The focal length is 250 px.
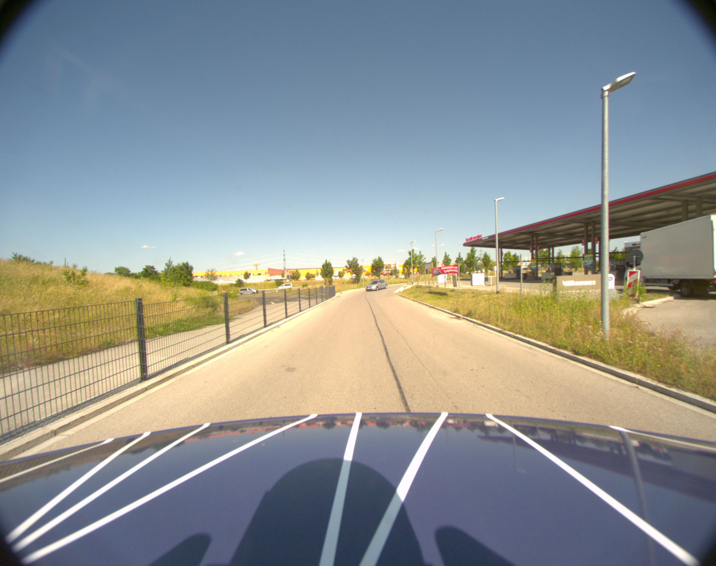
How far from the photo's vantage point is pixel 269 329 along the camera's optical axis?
9527 mm

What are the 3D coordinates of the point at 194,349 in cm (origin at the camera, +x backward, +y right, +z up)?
(-739, -474, -193)

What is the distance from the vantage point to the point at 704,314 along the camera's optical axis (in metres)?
8.04

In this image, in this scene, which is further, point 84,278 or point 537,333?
point 84,278

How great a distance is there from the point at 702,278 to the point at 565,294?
6639mm

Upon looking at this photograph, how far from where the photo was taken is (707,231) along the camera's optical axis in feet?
30.3

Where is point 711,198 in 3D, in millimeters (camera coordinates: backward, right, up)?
(-16990, 23929, 5667)

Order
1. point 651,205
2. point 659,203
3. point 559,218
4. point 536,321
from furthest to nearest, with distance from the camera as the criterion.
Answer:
point 559,218
point 651,205
point 659,203
point 536,321

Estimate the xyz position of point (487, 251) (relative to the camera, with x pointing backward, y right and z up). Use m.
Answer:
(-58.74, 30.14, 7.15)

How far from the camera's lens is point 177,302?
56.7 feet

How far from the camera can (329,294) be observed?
25.3 metres

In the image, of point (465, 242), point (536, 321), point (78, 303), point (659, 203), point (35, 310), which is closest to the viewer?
point (536, 321)

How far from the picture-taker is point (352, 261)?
181ft

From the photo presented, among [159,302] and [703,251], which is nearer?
[703,251]

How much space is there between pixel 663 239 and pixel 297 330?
55.2ft

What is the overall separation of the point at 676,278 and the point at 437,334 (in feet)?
38.5

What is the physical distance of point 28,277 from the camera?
46.6 feet

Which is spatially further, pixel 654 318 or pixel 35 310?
pixel 35 310

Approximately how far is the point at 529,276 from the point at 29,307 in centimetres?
4043

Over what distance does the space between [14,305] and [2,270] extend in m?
6.89

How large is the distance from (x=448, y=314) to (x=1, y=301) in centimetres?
1821

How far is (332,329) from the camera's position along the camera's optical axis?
929 centimetres

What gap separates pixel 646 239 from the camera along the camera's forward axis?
12654 mm
